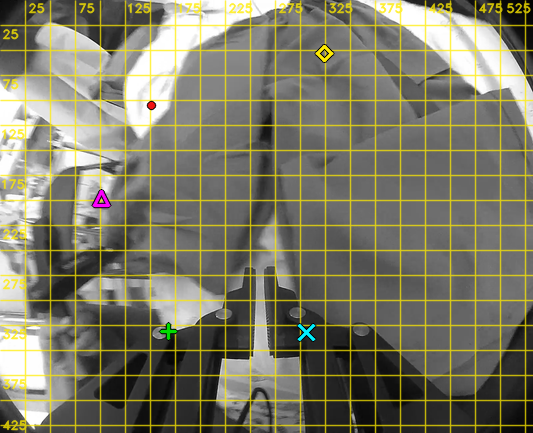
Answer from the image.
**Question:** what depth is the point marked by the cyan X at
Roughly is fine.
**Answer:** 7cm.

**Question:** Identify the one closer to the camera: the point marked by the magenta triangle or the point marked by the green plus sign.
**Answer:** Looks like the point marked by the green plus sign.

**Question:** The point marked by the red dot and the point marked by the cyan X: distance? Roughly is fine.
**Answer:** Straight line: 52cm.

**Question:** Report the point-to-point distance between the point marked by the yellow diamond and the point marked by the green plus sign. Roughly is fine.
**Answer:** About 26cm.

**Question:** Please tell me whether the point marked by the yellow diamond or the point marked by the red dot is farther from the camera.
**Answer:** It's the point marked by the red dot.

